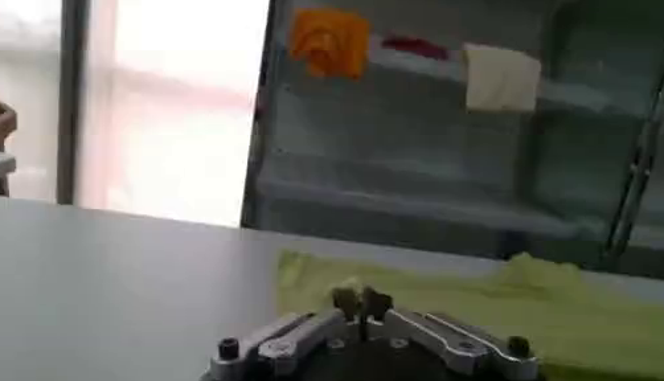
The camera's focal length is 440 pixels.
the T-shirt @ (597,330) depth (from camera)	44 cm
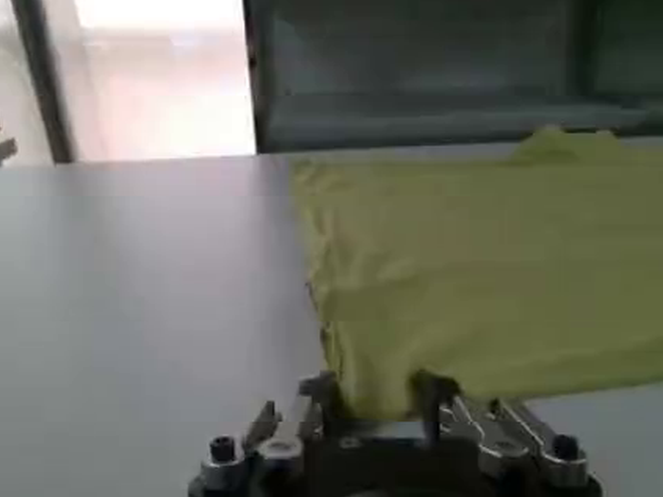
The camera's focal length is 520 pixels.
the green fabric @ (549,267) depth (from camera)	33 cm
